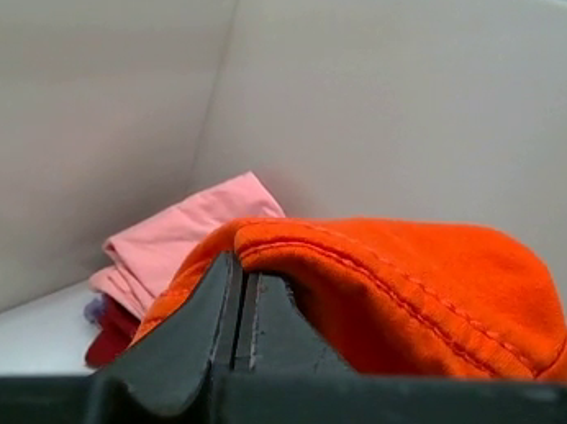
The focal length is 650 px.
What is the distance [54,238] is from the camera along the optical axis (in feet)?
2.660

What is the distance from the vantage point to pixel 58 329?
0.806 meters

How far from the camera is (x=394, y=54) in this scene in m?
0.765

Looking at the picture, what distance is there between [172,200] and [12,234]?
280 mm

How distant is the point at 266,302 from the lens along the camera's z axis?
0.111 m

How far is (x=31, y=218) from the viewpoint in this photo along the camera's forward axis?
29.97 inches

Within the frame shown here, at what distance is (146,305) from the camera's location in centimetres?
76.7

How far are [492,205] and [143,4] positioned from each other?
1.521 feet

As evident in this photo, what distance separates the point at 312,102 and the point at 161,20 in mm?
218

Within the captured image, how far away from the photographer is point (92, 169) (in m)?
0.802

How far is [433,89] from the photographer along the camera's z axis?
2.454 feet

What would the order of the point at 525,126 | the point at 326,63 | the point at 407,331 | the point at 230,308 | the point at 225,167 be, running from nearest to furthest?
the point at 230,308, the point at 407,331, the point at 525,126, the point at 326,63, the point at 225,167

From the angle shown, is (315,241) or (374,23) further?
(374,23)

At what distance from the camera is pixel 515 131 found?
0.710 m

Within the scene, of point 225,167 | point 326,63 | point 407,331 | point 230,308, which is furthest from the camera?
point 225,167

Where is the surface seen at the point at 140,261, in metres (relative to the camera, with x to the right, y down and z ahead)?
(-0.177, 0.060, 0.794)

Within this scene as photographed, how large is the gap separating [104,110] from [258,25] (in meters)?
0.241

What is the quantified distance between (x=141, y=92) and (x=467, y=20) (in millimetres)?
398

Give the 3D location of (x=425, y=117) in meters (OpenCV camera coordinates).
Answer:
(0.168, -0.113, 0.763)

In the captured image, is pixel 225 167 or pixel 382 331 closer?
pixel 382 331

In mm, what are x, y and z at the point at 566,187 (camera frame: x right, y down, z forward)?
(305, -27, 696)

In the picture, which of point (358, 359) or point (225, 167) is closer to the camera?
point (358, 359)
